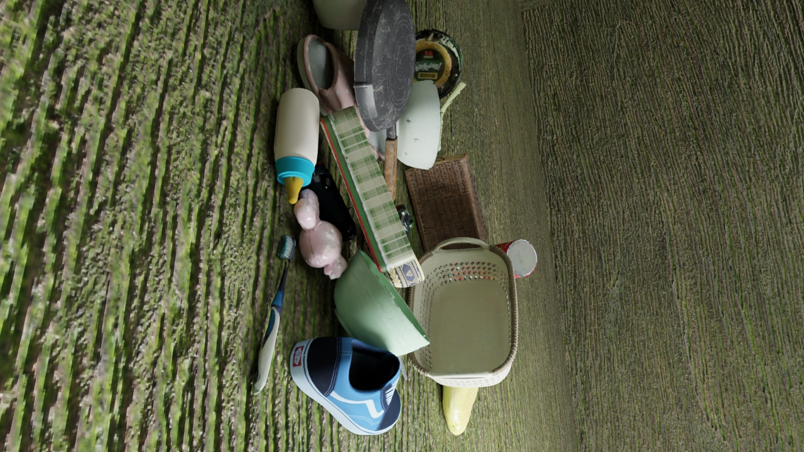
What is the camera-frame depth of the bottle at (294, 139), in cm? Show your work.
Opposite edges: (299, 87), (292, 203)
Actual size parallel to the image plane ≈ 13.8 cm
Size in pixels = √((299 - 292)² + (203 - 87)²) = 116 px
Focal length ≈ 580 px
Distance = focal length × actual size / size in pixels = 580 × 13.8 / 116 = 69.0 cm
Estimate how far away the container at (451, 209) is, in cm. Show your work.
Opposite edges: (463, 154), (485, 241)
Actual size parallel to the image plane ≈ 17.6 cm
Size in pixels = √((485 - 463)² + (241 - 154)²) = 90 px
Distance = focal length × actual size / size in pixels = 580 × 17.6 / 90 = 113.4 cm
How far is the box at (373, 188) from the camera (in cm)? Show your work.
Opposite edges: (336, 111), (398, 266)
Actual size parallel to the image plane ≈ 21.2 cm
Size in pixels = √((398 - 336)² + (266 - 111)²) = 167 px
Distance = focal length × actual size / size in pixels = 580 × 21.2 / 167 = 73.6 cm
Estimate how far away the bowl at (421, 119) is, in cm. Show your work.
Opposite edges: (418, 81), (418, 168)
Actual size parallel to the image plane ≈ 15.2 cm
Size in pixels = 168 - 81 = 87 px
Distance = focal length × actual size / size in pixels = 580 × 15.2 / 87 = 101.3 cm
